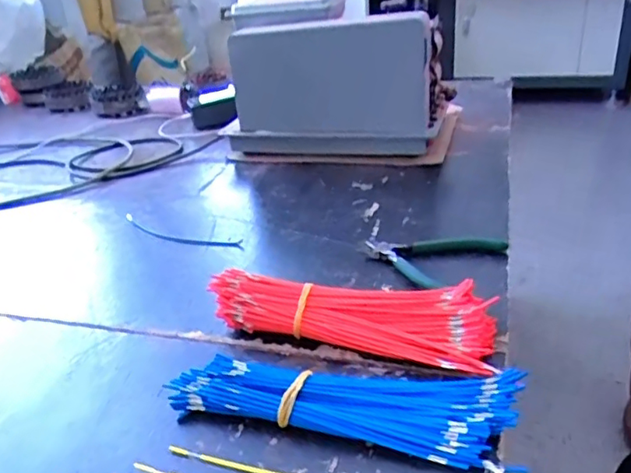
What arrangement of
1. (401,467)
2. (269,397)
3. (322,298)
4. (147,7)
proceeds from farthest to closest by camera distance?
(147,7), (322,298), (269,397), (401,467)

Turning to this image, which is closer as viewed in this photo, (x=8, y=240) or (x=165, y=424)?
(x=165, y=424)

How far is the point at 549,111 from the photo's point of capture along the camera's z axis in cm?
224.8

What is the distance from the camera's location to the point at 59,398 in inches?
19.25

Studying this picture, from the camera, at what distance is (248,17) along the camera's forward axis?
0.958 m

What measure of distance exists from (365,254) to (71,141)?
71.3 centimetres

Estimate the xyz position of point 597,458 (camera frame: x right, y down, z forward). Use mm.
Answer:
(491, 388, 1023)

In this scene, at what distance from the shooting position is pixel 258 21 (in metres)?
0.959

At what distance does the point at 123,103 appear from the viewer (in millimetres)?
1268

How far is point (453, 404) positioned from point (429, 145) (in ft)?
1.718

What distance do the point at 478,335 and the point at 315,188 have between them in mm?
405

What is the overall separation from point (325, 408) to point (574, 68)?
2371 millimetres

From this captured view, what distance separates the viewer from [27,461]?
1.419 ft

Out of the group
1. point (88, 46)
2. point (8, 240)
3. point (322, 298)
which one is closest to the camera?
point (322, 298)

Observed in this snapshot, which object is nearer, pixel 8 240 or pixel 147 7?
pixel 8 240

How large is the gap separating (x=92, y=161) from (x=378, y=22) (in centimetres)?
53.6

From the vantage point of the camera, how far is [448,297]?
504mm

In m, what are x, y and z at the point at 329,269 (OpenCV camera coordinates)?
(0.015, 0.035, 0.629)

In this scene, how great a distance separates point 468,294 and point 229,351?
21.6 cm

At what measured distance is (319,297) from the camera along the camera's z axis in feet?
1.713

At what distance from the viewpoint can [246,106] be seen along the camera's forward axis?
939 mm

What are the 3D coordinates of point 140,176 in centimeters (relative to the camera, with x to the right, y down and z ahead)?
(-27.7, -9.4, 93.1)

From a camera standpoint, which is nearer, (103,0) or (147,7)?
(103,0)
